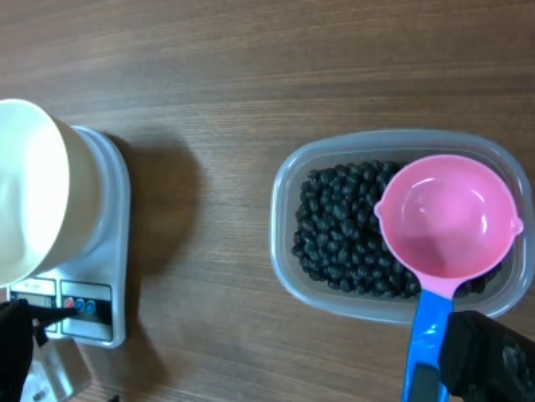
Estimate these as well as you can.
To place the scoop at x=444, y=210 at the white scale at x=82, y=285, the robot would have to move it horizontally to the left in the image.
From the jaws, the blue handle at x=426, y=393 is off to the right as seen in the photo.
Carrying the bowl at x=402, y=145 to the white scale at x=82, y=285 means a horizontal move to the left in the frame.
the on-screen vertical direction for getting the white scale at x=82, y=285 to the bowl at x=402, y=145 is up
The blue handle at x=426, y=393 is the target; the vertical direction the white scale at x=82, y=285 needs to travel in the image is down.
In image terms, the vertical direction the bowl at x=402, y=145 must move to reach the scoop at x=444, y=210 is down.
With the white scale at x=82, y=285 as reference, camera depth of the scoop at x=444, y=210: closer.
the white scale at x=82, y=285 is the destination; in depth from the camera, the bowl at x=402, y=145 goes farther
